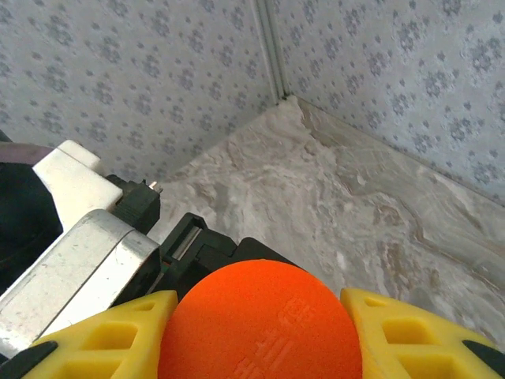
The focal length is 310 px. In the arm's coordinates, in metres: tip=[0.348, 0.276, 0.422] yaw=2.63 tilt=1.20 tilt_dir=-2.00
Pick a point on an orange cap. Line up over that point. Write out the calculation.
Orange cap: at (260, 309)
Going straight down, the gripper lands at: (257, 306)
Offset right in the image ≈ 0.005 m
Offset up in the image ≈ -0.007 m
Image right, in the arm's axes = (cos(yaw), sin(yaw)) = (cos(2.63), sin(2.63)) = (-0.872, 0.490)
Image up, in the arm's axes = (-sin(yaw), cos(yaw)) = (-0.490, -0.872)
Move = offset right · image right + offset up · image up = 0.005 · (-0.872, 0.490) + (-0.007) · (-0.490, -0.872) = (-0.001, 0.009) m
Target = tip + move = (0.348, 0.276) + (-0.001, 0.009) = (0.347, 0.285) m
Length of the move = √((-0.001)² + 0.009²) = 0.009 m
Lined up before moving (within 0.02 m)? 0.009 < 0.02, so yes
